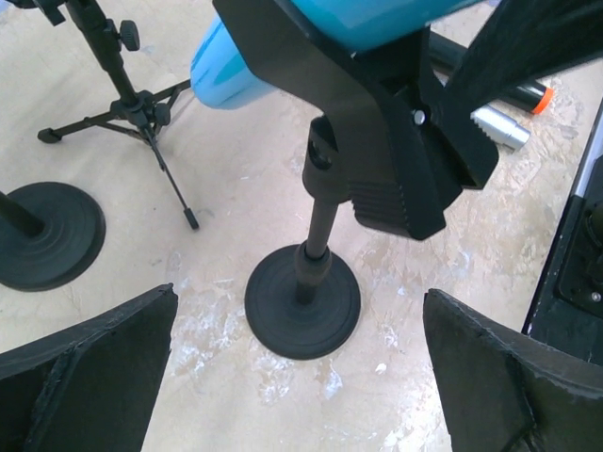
- Relative to my fingertips, how far to the side is the tripod seen at x=139, y=108? No need to be exact. Say it as you would aloud.
- Left: six inches
- how far away is the tripod seen at x=139, y=108 from the camera in this shot
No need to be exact. Say it as you would aloud.
- Fifteen inches
